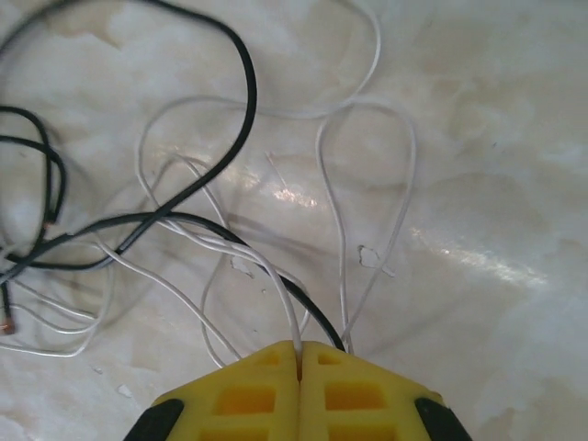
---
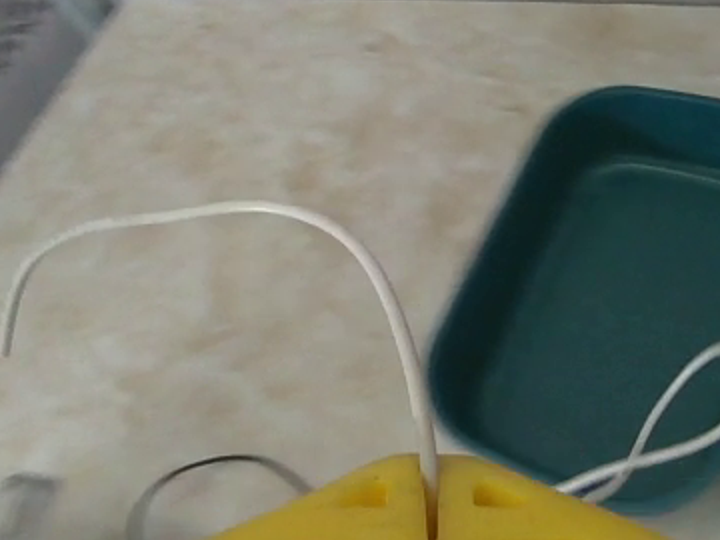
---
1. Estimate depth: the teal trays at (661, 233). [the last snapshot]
48 cm, roughly.
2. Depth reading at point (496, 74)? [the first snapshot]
Around 12 cm.
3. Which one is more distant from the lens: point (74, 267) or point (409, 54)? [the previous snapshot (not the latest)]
Point (74, 267) lies farther out.
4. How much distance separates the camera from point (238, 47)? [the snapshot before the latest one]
Depth: 14 cm.
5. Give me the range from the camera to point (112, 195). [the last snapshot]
It's about 72 cm away.
